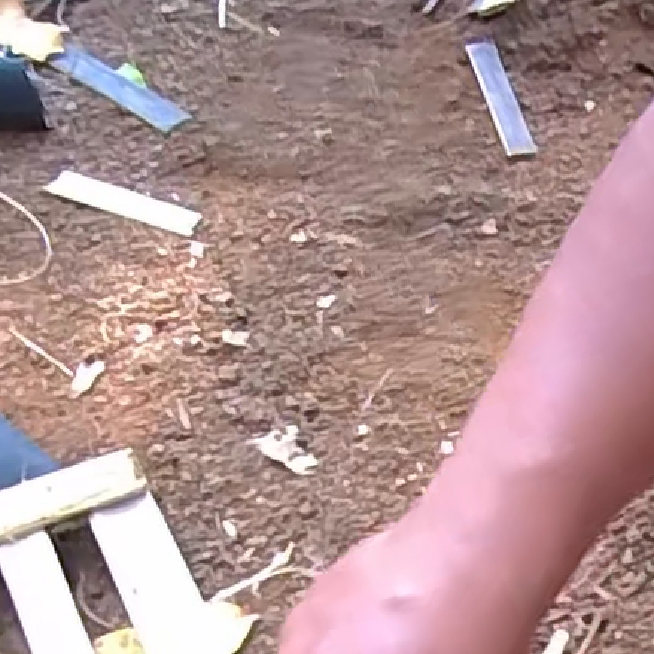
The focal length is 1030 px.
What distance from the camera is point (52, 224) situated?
2.468 ft

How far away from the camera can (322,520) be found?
0.587 m

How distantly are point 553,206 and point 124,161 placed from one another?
33.1 centimetres

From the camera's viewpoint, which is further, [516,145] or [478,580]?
[516,145]

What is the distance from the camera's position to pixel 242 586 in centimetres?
54.9

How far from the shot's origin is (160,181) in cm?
78.6

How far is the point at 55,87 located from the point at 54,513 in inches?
17.82

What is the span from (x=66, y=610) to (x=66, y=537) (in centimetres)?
5.7

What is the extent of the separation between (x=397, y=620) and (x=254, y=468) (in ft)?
0.872

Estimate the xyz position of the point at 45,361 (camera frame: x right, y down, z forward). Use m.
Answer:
(-0.183, 0.022, 0.662)

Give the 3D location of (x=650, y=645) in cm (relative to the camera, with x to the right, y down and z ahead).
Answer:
(17.0, 16.8, 53.9)

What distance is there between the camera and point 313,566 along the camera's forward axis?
0.565 metres

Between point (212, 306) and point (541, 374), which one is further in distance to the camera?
point (212, 306)

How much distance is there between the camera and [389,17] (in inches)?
34.92

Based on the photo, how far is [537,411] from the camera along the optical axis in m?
0.357

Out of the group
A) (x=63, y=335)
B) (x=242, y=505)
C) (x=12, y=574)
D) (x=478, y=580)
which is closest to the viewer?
(x=478, y=580)

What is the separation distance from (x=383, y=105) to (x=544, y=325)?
0.490 metres

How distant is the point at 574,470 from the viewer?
35.0 centimetres

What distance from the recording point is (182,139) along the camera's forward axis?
813mm

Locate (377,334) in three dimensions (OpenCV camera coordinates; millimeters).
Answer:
(33, 5, 677)

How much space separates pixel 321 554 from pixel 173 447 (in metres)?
0.117

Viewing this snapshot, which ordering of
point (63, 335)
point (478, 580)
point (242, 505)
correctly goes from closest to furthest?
1. point (478, 580)
2. point (242, 505)
3. point (63, 335)

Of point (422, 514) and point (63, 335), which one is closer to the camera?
point (422, 514)
